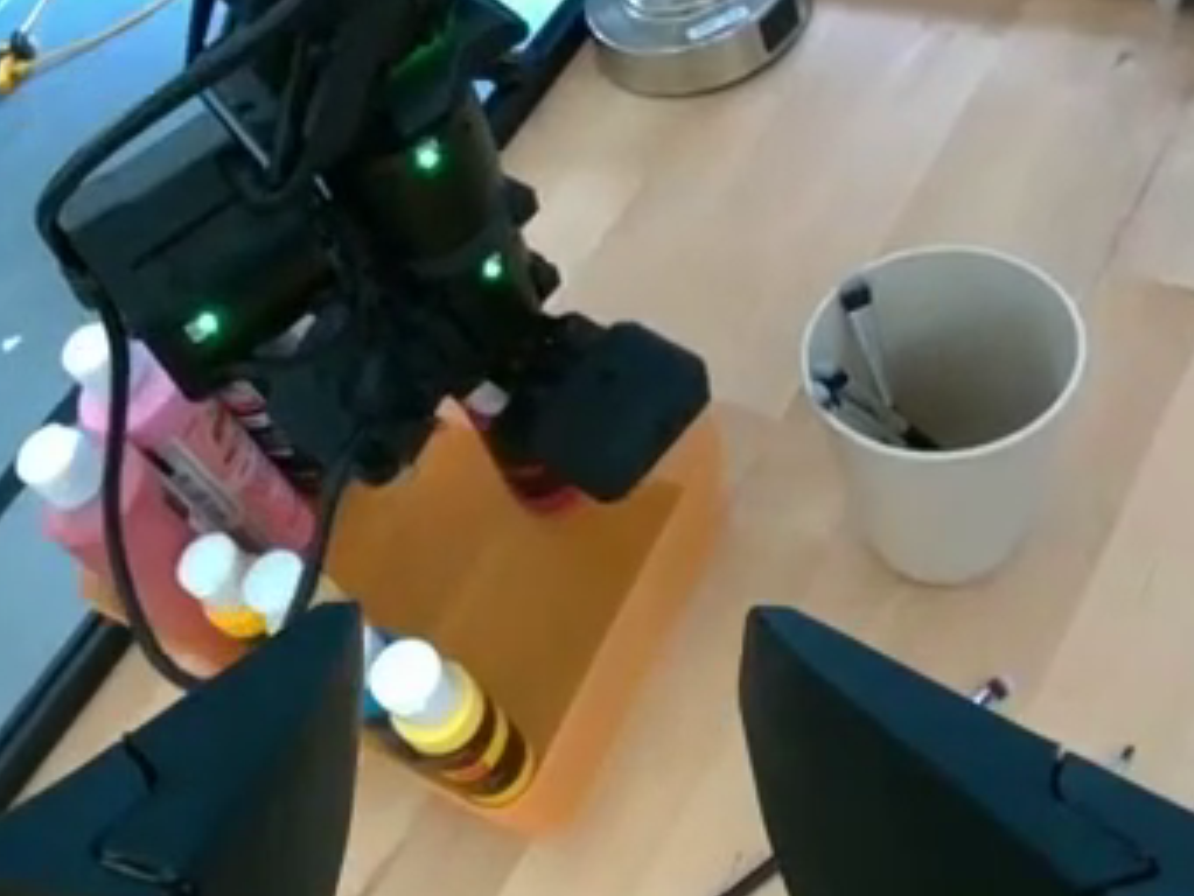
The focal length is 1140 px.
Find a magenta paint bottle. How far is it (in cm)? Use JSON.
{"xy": [180, 428], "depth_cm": 48.3}
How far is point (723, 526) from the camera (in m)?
0.50
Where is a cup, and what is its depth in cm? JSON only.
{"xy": [982, 334], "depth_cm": 39.7}
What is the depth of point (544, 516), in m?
0.54
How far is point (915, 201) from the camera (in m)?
0.56
